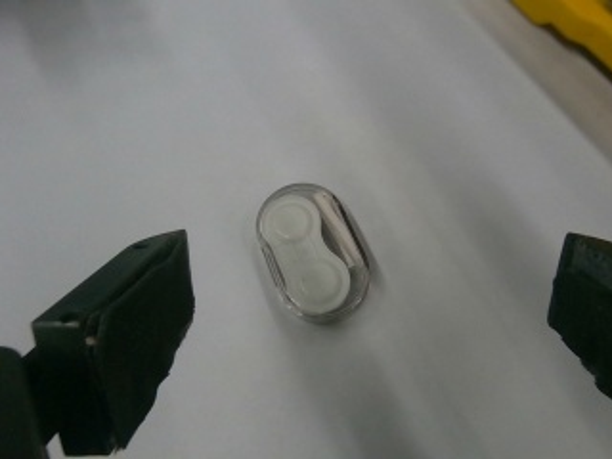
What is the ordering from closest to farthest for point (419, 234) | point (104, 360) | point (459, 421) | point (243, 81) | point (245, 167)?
point (104, 360)
point (459, 421)
point (419, 234)
point (245, 167)
point (243, 81)

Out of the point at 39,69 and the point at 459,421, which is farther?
the point at 39,69

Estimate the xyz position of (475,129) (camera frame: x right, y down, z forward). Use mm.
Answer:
(92, -54, 220)

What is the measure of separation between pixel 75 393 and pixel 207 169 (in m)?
0.170

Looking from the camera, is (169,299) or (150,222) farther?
(150,222)

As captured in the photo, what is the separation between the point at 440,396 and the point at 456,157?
0.388 ft

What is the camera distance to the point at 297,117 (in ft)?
0.759

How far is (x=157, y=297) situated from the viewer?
0.077 meters

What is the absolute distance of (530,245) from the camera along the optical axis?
0.192 m

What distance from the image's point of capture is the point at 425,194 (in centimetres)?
20.7

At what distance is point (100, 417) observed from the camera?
0.064 m

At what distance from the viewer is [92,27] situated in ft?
0.887

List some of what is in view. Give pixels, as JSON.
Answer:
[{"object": "small clear plastic case", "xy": [312, 251]}]

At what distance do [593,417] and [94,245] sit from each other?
0.236 metres

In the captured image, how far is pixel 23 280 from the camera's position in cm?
20.4

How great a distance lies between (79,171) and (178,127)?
0.186ft

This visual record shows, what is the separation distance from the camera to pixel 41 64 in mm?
260

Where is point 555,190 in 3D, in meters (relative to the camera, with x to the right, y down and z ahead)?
(0.126, -0.020, 0.202)
